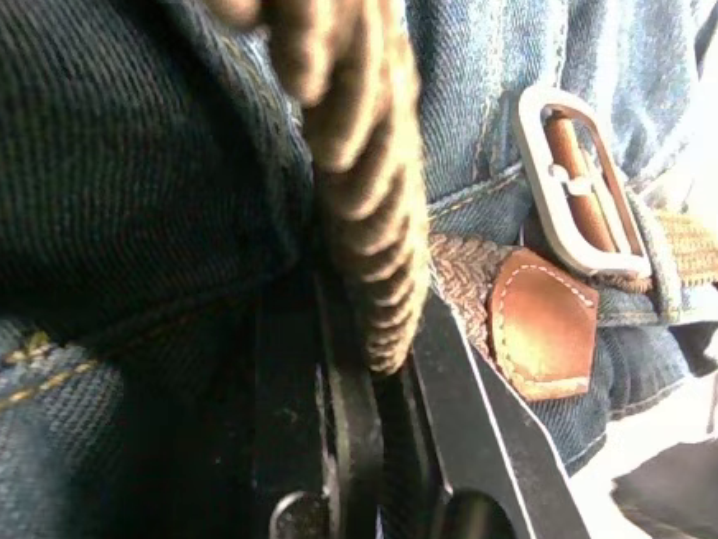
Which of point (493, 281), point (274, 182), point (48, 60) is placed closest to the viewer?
point (48, 60)

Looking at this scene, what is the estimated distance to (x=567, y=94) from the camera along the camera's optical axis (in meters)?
0.13

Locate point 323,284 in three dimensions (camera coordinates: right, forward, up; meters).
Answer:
(-0.005, 0.082, -0.002)

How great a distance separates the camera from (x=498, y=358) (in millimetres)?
111

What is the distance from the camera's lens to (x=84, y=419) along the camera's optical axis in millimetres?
69

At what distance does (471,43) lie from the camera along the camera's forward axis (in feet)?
0.36

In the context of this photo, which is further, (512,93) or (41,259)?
(512,93)

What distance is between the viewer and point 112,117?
0.06 m

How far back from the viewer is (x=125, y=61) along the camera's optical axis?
63mm

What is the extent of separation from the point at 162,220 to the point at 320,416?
29 millimetres

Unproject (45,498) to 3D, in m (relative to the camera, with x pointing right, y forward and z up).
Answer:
(-0.033, 0.066, -0.024)

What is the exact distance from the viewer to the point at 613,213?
0.13m

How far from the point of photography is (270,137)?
0.252 ft

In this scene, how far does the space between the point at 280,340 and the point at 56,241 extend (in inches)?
1.02

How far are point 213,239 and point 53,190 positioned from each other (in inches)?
0.81

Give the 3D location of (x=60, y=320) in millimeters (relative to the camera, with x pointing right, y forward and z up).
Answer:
(-32, 67, -5)

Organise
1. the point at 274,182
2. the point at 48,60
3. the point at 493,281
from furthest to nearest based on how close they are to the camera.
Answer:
1. the point at 493,281
2. the point at 274,182
3. the point at 48,60

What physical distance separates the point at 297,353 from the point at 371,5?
36mm

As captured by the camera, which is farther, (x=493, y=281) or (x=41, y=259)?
(x=493, y=281)

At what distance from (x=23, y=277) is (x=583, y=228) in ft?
0.33

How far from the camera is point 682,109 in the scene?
211 millimetres

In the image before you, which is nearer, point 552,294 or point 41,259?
point 41,259

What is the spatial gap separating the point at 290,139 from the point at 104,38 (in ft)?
0.08
